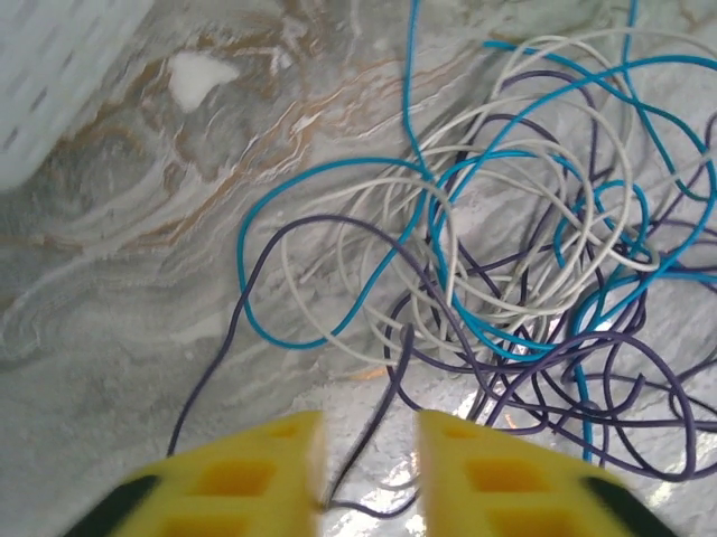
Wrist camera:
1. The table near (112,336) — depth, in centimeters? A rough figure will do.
13
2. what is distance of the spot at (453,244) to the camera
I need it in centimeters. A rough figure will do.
14
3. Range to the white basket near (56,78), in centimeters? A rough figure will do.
13
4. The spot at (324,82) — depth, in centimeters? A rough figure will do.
15
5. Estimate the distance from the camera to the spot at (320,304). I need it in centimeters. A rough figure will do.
15
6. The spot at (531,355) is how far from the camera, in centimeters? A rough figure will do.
15
